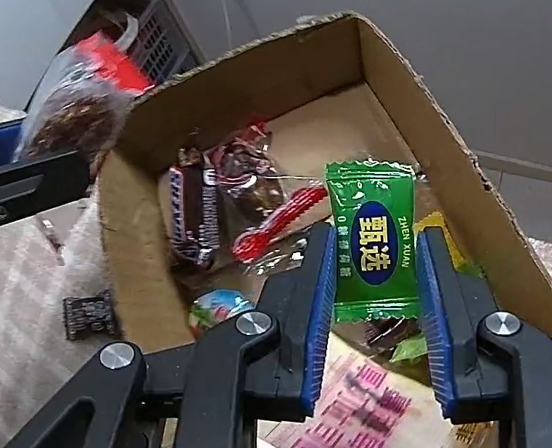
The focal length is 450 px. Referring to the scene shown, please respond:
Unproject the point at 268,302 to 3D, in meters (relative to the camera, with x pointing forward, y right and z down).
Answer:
(0.093, -0.002, 0.016)

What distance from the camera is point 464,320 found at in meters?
0.079

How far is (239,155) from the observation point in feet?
0.746

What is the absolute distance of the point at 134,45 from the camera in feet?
2.380

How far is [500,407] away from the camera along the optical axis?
0.065m

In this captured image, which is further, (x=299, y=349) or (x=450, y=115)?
(x=450, y=115)

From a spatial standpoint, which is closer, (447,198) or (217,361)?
(217,361)

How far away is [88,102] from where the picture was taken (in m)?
0.148

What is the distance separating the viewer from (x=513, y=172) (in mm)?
861

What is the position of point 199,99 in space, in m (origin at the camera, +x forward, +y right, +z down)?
(0.242, -0.045, -0.068)

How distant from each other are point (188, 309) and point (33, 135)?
0.131 m

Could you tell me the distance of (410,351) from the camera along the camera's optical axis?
0.192 meters

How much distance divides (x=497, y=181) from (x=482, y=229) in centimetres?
79.7

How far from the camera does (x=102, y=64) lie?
0.497ft

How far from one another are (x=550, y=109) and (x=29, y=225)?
740 millimetres

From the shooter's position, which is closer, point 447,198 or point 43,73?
point 447,198

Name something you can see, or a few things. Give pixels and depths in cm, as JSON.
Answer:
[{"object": "small green wrapper", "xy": [411, 348], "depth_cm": 19.3}, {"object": "green candy packet", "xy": [373, 240], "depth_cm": 11.6}, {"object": "chocolate bar", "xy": [191, 218], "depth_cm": 22.5}, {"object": "small dark sachet", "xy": [88, 317], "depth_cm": 26.2}, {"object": "cardboard box", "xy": [426, 116], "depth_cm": 19.9}]

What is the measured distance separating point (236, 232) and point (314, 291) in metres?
0.145
